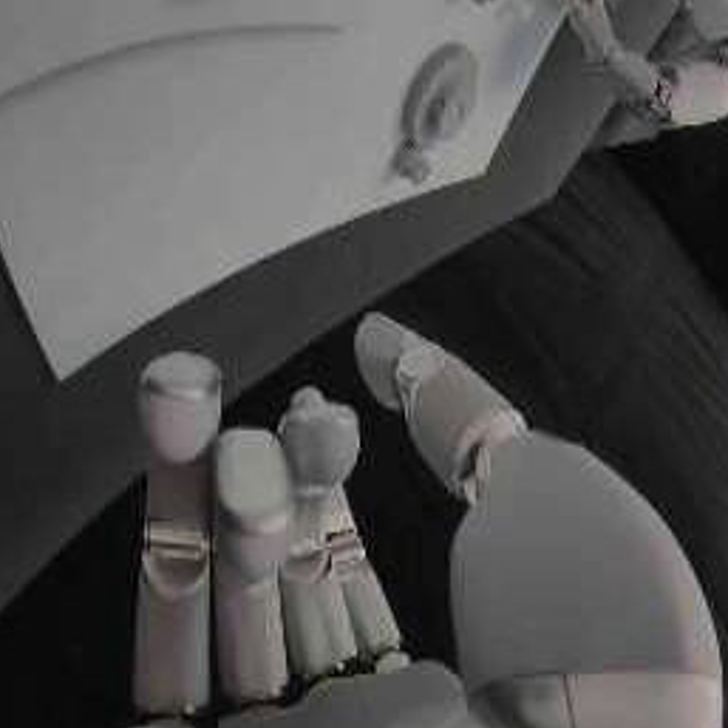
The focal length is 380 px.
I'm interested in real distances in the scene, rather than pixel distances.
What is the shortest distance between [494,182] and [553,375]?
3.214ft

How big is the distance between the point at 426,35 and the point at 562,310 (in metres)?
1.368

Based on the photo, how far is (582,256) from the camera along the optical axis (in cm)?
146.5

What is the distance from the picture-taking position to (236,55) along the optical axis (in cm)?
12.8

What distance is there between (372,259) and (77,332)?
24.3cm

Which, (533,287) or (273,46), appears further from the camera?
(533,287)

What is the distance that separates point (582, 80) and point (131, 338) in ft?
1.672

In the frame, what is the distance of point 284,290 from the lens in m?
0.273

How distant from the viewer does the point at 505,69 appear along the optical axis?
26.1 cm

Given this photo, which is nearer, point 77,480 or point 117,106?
point 117,106

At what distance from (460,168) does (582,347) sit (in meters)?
1.201

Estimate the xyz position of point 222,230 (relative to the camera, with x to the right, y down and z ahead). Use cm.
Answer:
(-7.0, -5.4, 18.4)

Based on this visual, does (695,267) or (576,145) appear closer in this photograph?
(576,145)

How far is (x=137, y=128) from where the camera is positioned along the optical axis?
11.9 centimetres

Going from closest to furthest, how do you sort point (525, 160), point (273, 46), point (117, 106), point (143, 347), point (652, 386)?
point (117, 106), point (273, 46), point (143, 347), point (525, 160), point (652, 386)

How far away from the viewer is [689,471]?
3.482 feet

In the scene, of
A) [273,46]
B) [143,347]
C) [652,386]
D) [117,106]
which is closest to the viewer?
[117,106]

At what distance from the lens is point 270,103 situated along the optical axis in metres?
0.156

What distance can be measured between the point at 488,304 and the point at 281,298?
1.190 m

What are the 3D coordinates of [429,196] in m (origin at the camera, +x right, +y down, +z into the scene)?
(0.057, -0.124, 0.339)

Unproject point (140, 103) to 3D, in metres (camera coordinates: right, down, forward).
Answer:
(-0.078, -0.075, 0.113)

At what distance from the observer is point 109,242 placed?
136 mm

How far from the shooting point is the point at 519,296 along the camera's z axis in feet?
4.511
